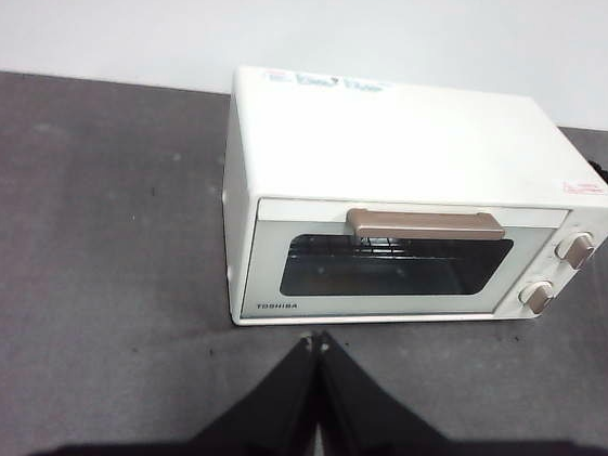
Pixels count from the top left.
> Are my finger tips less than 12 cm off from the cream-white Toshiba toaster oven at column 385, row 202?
no
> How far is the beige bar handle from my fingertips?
approx. 27.7 cm
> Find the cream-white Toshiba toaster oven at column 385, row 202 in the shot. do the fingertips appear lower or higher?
lower
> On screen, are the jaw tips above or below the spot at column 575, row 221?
below
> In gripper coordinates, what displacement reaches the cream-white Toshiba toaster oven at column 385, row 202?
right by 5.4 cm, down by 3.3 cm, forward by 28.2 cm
